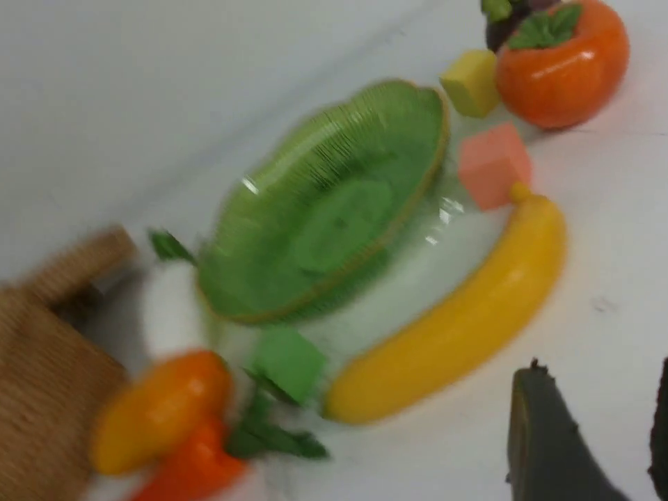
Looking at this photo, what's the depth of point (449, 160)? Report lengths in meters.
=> 0.479
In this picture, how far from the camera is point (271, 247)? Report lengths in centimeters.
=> 55.5
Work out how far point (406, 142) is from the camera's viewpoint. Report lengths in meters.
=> 0.522
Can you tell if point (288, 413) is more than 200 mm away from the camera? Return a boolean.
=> true
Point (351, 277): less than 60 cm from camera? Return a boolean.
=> true
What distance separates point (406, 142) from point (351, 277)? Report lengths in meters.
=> 0.158
